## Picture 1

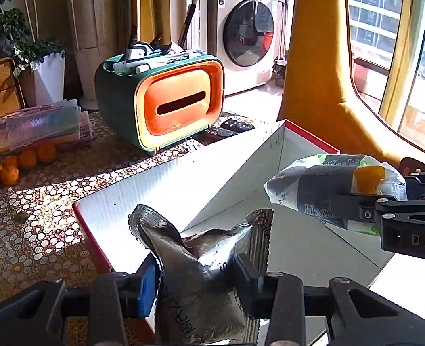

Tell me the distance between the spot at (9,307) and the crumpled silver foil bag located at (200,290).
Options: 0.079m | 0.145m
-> 0.079m
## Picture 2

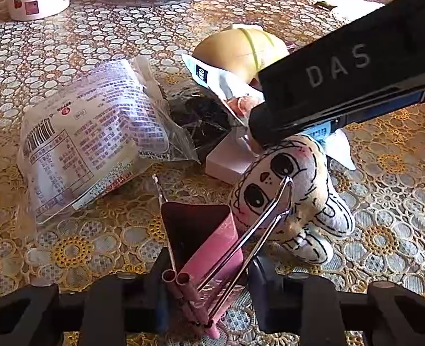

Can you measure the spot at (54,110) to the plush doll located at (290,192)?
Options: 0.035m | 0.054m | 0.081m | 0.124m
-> 0.124m
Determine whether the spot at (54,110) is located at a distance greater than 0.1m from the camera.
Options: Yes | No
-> Yes
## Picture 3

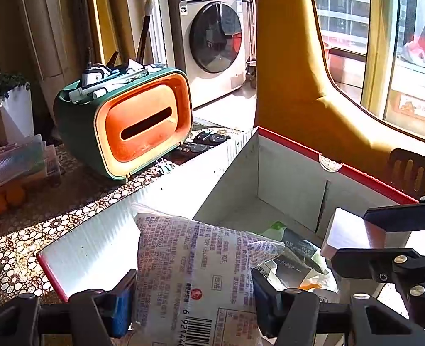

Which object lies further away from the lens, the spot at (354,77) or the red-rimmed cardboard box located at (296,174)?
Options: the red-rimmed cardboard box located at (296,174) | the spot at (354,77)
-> the spot at (354,77)
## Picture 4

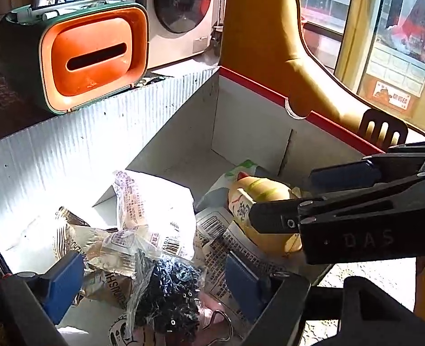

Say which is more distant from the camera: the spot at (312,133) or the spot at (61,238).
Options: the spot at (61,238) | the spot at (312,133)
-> the spot at (312,133)
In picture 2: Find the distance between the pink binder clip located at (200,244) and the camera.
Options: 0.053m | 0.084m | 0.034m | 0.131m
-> 0.131m
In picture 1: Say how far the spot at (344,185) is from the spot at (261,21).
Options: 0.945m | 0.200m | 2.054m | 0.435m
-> 2.054m
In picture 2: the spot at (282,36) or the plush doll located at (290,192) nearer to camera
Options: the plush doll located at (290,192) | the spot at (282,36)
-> the plush doll located at (290,192)
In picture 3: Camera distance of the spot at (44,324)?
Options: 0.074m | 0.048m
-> 0.074m
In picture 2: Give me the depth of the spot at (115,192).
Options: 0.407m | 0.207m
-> 0.207m
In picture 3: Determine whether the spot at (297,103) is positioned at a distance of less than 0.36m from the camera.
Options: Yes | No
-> No
